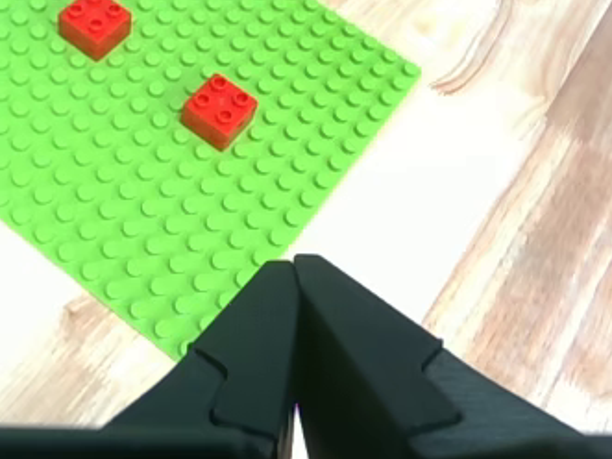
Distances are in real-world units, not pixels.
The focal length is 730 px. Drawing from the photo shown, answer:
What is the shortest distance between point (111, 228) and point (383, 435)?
13.20 inches

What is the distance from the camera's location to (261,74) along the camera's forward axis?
454mm

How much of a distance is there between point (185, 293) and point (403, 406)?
0.322 m

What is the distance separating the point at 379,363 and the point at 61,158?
35.4 cm

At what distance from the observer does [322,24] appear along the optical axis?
48.4cm

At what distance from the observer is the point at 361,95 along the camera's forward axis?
46.8cm

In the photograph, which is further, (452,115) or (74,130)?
(452,115)

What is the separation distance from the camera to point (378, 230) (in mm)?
428

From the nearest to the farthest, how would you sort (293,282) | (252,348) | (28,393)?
(252,348)
(293,282)
(28,393)

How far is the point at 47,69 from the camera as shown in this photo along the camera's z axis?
41.5 cm

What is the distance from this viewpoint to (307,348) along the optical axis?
9.0cm

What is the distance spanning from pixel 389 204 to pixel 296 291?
350 mm

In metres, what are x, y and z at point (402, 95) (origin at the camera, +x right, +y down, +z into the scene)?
(0.062, -0.088, 0.477)

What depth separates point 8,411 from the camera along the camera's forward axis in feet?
1.089

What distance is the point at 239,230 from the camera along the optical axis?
0.401 meters

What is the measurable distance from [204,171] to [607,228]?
0.824ft

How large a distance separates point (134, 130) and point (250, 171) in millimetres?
72

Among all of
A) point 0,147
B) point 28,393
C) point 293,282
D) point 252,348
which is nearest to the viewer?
point 252,348

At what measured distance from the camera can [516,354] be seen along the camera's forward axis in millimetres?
416

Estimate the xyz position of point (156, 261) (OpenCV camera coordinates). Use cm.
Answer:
(-7.9, 1.7, 38.1)

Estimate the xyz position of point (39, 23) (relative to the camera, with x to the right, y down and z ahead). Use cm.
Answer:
(-16.5, -12.8, 42.7)

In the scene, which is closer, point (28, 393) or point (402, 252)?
point (28, 393)

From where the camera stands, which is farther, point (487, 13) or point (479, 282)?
point (487, 13)
